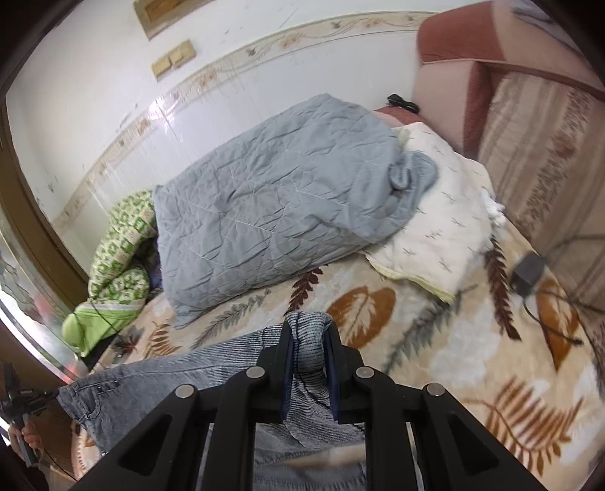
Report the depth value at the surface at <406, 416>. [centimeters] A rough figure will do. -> roughly 6 cm
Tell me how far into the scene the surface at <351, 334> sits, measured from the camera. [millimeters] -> roughly 340 mm
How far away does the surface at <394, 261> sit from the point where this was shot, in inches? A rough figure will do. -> roughly 15 in
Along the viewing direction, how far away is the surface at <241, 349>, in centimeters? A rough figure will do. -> roughly 14 cm
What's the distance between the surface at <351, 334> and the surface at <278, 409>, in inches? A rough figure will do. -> roughly 12 in
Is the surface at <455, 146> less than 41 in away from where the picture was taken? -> yes
